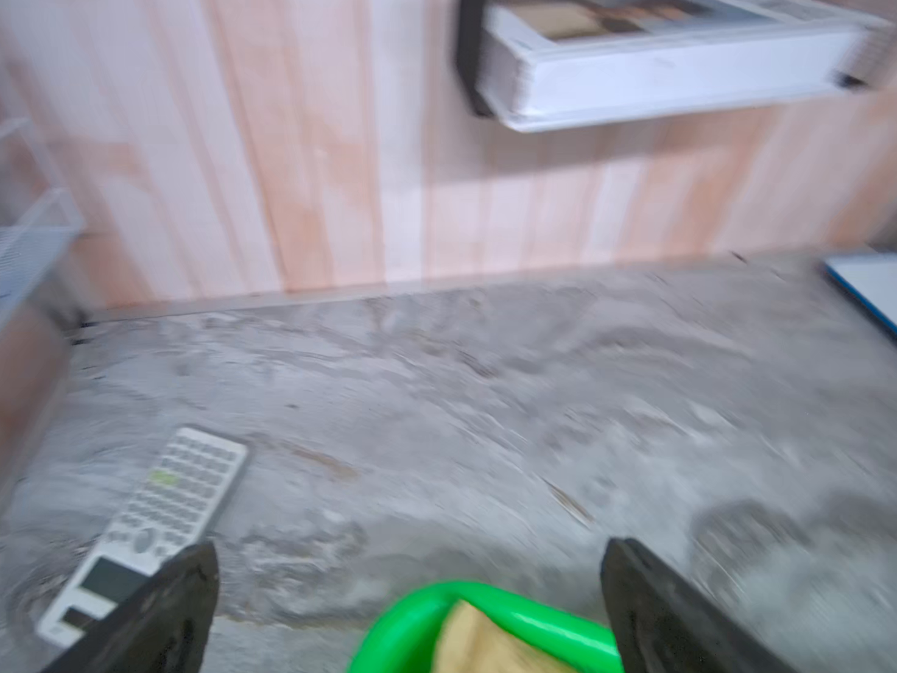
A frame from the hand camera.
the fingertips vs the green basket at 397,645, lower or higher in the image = Higher
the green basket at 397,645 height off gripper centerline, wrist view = Down: 6.0 in
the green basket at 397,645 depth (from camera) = 8.5 in
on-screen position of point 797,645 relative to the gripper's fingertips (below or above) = Below
